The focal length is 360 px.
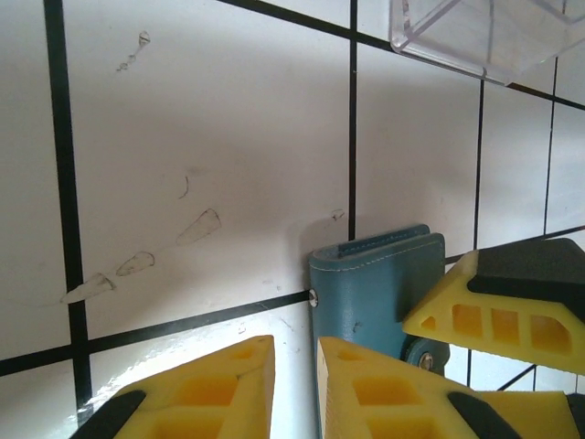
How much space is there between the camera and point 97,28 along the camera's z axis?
0.091m

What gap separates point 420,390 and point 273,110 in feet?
0.311

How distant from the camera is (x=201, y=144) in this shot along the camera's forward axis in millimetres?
110

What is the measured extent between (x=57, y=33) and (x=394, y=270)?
12.5 cm

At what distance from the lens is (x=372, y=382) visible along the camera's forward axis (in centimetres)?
7.0

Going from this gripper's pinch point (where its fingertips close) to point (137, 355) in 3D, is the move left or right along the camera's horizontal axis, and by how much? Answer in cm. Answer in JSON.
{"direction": "left", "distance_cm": 4.6}

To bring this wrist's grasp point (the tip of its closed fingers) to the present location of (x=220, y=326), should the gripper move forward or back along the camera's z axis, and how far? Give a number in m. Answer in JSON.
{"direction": "forward", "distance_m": 0.025}

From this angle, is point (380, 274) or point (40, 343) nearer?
point (40, 343)

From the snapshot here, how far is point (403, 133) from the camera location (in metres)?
0.163

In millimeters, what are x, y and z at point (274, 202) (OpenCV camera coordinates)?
(-6, -7, 126)

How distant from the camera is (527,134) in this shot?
9.30 inches

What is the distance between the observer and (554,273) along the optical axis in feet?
0.346

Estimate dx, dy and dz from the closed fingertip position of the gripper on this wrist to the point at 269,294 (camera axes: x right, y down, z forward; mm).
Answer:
(-9, -9, 35)

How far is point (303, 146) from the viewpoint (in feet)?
0.432

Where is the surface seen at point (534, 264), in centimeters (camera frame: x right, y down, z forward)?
(7.9, 1.4, 11.6)

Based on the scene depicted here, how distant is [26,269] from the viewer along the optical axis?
8.7cm

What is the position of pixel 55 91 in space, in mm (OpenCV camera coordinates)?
(-57, -32, 87)

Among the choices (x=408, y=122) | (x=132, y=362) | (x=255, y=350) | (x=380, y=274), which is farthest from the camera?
(x=408, y=122)

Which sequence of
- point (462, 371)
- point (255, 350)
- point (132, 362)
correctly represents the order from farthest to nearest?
point (462, 371) → point (132, 362) → point (255, 350)

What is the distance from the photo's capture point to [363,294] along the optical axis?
126 mm

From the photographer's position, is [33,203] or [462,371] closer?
[33,203]

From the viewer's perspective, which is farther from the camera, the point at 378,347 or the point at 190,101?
the point at 378,347

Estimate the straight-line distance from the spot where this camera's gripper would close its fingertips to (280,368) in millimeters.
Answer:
45

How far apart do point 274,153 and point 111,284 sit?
0.065 metres

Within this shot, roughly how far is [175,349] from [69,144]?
0.065m
